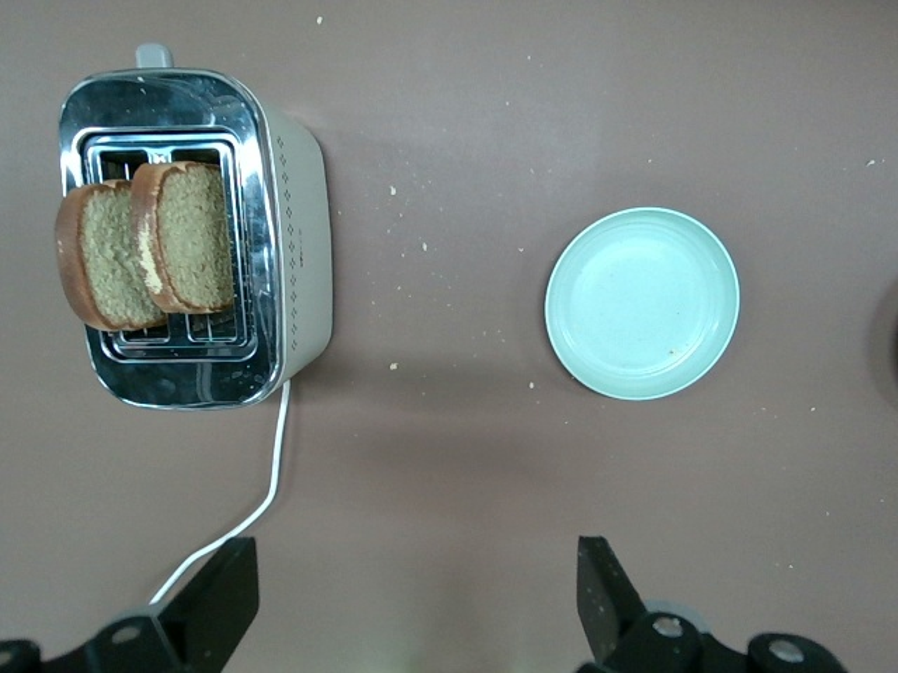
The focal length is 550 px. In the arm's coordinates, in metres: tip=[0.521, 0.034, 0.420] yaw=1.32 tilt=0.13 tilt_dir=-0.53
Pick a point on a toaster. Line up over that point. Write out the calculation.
Toaster: at (157, 112)
Where the gripper would land: (457, 317)
Error right in the image: about -0.200 m
Error up in the image: about 0.177 m
Image right, in the arm's axes = (cos(yaw), sin(yaw)) = (cos(1.32), sin(1.32)) = (0.248, 0.969)
Image up, in the arm's axes = (-sin(yaw), cos(yaw)) = (-0.969, 0.248)
Move = error right * image right + error up * image up = -0.200 * (0.248, 0.969) + 0.177 * (-0.969, 0.248) = (-0.221, -0.150) m
Goal = tip + move = (0.521, 0.034) + (-0.221, -0.150) = (0.300, -0.116) m
Distance to move = sqrt((-0.221)^2 + (-0.150)^2) = 0.267 m
Lined up before moving (within 0.02 m)? 0.267 >= 0.02, so no
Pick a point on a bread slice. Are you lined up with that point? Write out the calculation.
Bread slice: at (107, 295)
Where the gripper would land: (457, 317)
Error right in the image: about -0.232 m
Error up in the image: about 0.055 m
Image right, in the arm's axes = (cos(yaw), sin(yaw)) = (cos(1.32), sin(1.32)) = (0.248, 0.969)
Image up, in the arm's axes = (-sin(yaw), cos(yaw)) = (-0.969, 0.248)
Move = error right * image right + error up * image up = -0.232 * (0.248, 0.969) + 0.055 * (-0.969, 0.248) = (-0.111, -0.211) m
Goal = tip + move = (0.521, 0.034) + (-0.111, -0.211) = (0.410, -0.177) m
Distance to move = sqrt((-0.111)^2 + (-0.211)^2) = 0.238 m
Lined up (within 0.02 m)? 0.238 >= 0.02, so no
